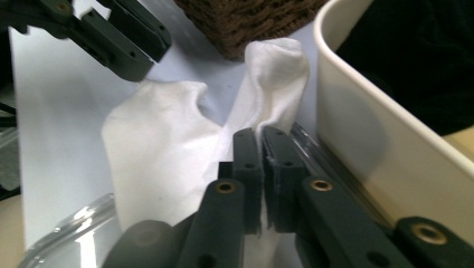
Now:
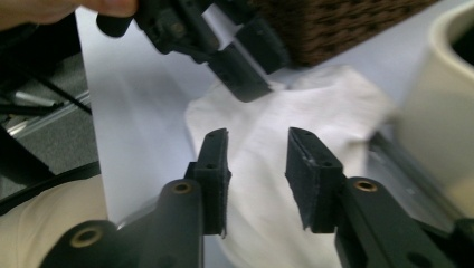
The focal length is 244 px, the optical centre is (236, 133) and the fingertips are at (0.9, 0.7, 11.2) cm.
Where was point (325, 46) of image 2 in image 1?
[250, 38]
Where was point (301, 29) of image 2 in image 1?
[218, 22]
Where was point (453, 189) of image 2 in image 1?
[366, 184]
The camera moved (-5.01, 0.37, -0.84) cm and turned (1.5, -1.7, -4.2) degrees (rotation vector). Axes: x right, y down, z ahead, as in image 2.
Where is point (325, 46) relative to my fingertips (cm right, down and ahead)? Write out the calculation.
In image 1: (250, 38)
Lens distortion: small
Without the rotation = (250, 38) rotated by (-1.5, 1.7, 4.2) degrees = (264, 47)
Shift in x = 264 - 325 = -61 px
Pixels from centre = 264 - 236 = 28 px
Depth = (focal length * move right - pixels from centre * move ahead) / shift = (244 * (-5.01) - 28 * (-0.84)) / (-61) = (-1222.44 - (-23.52)) / (-61) = -1198.92 / (-61) = 19.7 cm
Right of the camera = (x - centre x) * depth / focal length = (325 - 236) * 19.7 / 244 = 7.2 cm
Down from the camera = (y - centre y) * depth / focal length = (46 - 133) * 19.7 / 244 = -7.0 cm
From the fingertips = (right, down, depth) - fingertips = (7.2, -7.0, 19.7) - (0.9, 0.7, 11.2) = (6.3, -7.7, 8.5) cm
Between the fingers? no
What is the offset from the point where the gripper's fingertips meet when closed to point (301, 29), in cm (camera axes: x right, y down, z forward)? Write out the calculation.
In image 1: (218, 22)
Lens distortion: small
Without the rotation = (218, 22) rotated by (-1.5, 1.7, 4.2) degrees = (233, 29)
Shift in x = 233 - 301 = -68 px
Pixels from centre = 233 - 236 = -3 px
Depth = (focal length * move right - pixels from centre * move ahead) / shift = (244 * (-5.01) - (-3) * (-0.84)) / (-68) = (-1222.44 - 2.52) / (-68) = -1224.96 / (-68) = 18.0 cm
Right of the camera = (x - centre x) * depth / focal length = (301 - 236) * 18.0 / 244 = 4.8 cm
Down from the camera = (y - centre y) * depth / focal length = (29 - 133) * 18.0 / 244 = -7.7 cm
From the fingertips = (right, down, depth) - fingertips = (4.8, -7.7, 18.0) - (0.9, 0.7, 11.2) = (3.9, -8.4, 6.8) cm
Between the fingers? no
